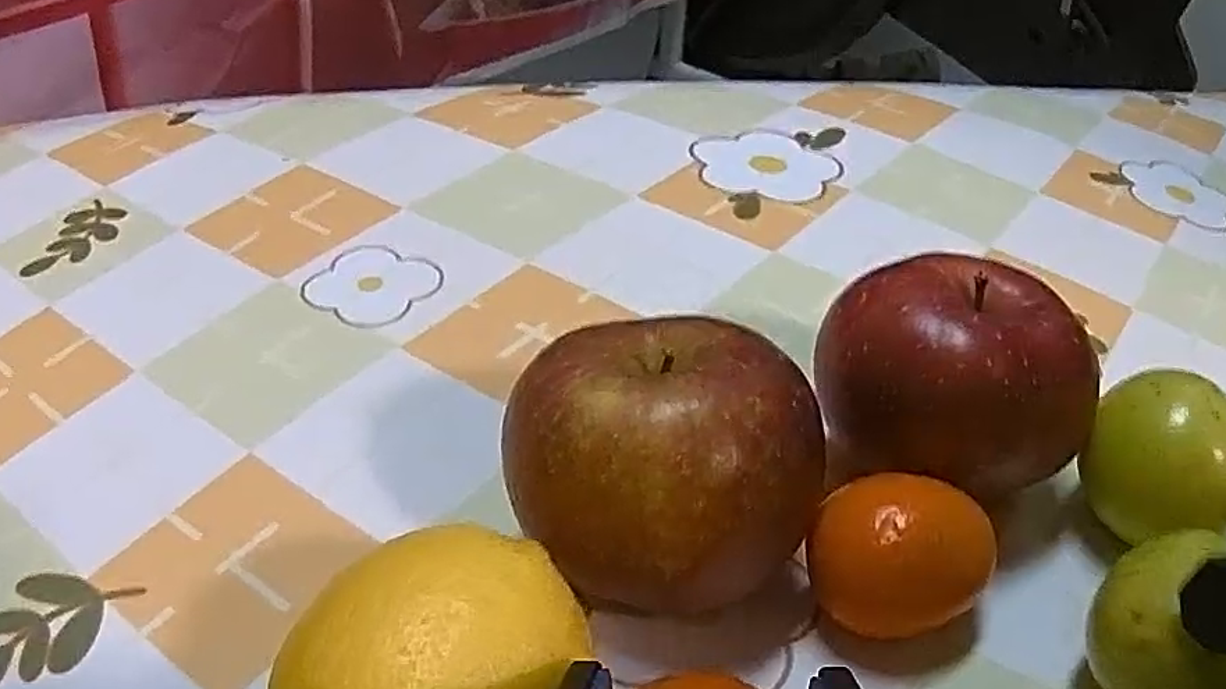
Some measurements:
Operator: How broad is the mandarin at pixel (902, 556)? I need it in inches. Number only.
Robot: 1.6
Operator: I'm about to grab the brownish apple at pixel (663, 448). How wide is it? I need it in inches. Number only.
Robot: 2.6
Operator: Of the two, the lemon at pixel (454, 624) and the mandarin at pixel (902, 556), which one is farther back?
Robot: mandarin
